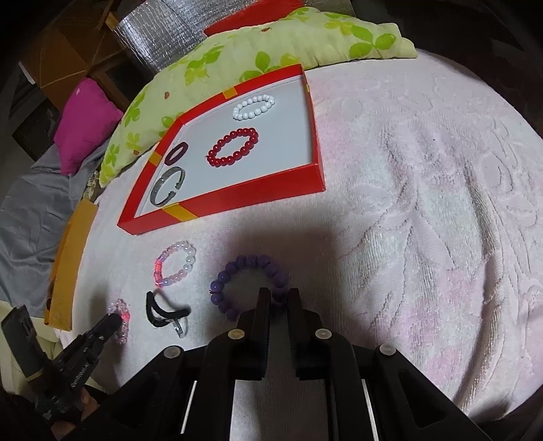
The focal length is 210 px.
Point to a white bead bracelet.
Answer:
[254,107]

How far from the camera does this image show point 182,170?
0.812ft

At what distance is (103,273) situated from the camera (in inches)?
9.99

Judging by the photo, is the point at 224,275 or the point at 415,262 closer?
the point at 415,262

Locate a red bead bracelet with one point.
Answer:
(233, 147)

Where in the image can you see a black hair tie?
[162, 313]

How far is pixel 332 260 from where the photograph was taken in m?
0.131

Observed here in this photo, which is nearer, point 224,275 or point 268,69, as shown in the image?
point 224,275

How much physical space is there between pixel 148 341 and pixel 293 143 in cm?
24.6

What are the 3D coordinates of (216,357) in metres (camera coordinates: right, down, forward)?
(-0.020, 0.041, 0.062)

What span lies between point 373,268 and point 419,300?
0.120ft

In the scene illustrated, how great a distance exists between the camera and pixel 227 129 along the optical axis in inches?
10.26

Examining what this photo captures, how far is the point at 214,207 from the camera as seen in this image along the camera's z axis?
7.21 inches

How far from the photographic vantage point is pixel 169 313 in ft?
0.499

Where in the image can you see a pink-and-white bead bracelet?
(175, 263)

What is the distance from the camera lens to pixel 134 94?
25.72 inches

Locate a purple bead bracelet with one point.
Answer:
(235, 268)

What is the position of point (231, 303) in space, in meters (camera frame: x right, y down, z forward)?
(-0.032, 0.047, 0.144)

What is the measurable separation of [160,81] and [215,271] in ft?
1.660

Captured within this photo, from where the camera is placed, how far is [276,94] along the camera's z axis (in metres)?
0.263

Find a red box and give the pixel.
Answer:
(237,200)

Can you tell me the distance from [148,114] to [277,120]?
1.190 ft

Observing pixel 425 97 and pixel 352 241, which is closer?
pixel 352 241
